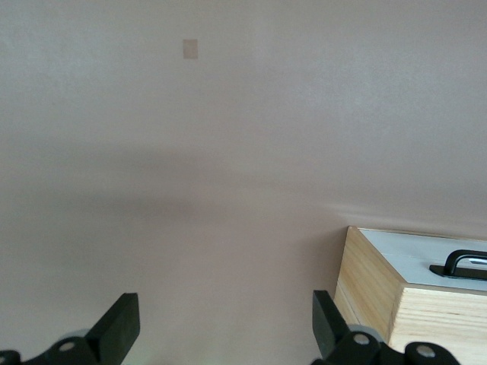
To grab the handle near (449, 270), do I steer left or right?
Right
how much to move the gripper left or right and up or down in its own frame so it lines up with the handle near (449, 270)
Right: 28.1cm, down: 7.0cm
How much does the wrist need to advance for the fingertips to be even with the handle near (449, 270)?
Approximately 22.0cm
